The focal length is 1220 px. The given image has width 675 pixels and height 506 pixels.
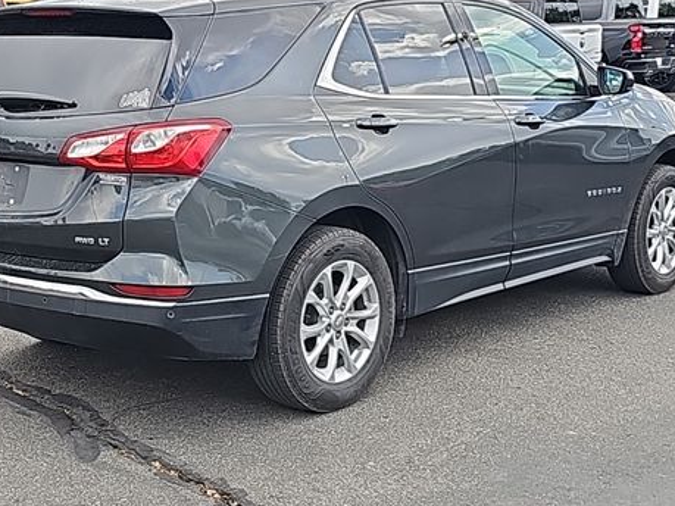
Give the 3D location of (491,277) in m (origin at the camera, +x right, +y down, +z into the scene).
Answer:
(0.73, 0.11, 5.79)

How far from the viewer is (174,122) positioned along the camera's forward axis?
4.46 m

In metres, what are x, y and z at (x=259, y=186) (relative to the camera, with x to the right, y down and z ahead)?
(-0.30, -0.25, 4.60)

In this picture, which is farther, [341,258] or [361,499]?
[341,258]

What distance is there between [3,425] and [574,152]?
311 centimetres

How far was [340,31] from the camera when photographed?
517 cm

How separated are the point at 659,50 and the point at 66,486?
63.4 ft

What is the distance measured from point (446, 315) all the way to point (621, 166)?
1228 mm

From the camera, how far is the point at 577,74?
6454 millimetres

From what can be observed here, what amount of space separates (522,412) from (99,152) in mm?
2003

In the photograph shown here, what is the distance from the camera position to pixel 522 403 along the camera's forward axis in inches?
201

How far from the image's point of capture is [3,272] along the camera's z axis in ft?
15.5

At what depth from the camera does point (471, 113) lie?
559cm

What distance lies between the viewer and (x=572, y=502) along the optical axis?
4.13 meters

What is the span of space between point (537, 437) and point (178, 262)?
1.53 meters

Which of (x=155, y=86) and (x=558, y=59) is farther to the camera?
(x=558, y=59)

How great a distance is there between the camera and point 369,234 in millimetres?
5254

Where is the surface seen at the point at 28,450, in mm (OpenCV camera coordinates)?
(-1164, 745, 4585)

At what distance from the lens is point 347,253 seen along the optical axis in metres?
4.95

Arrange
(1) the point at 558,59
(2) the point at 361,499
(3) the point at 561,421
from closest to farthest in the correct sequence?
(2) the point at 361,499, (3) the point at 561,421, (1) the point at 558,59

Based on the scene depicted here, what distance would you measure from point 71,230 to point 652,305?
3548 mm

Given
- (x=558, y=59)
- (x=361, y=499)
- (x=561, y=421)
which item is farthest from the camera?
(x=558, y=59)

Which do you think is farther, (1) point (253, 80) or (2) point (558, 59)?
(2) point (558, 59)
